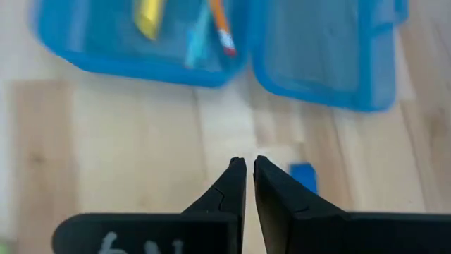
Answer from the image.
Which side of the orange pencil at (x=226, y=39) is the yellow highlighter at (x=148, y=18) not on, right or left?
right
If the yellow highlighter at (x=148, y=18) slid into the tiny blue eraser at (x=303, y=173), which way would the tiny blue eraser at (x=303, y=173) get knocked from the camera's view, left or right?
right
If the image were rotated 180 degrees, which side of the orange pencil at (x=226, y=39) would the tiny blue eraser at (x=303, y=173) be on, left or right?
left
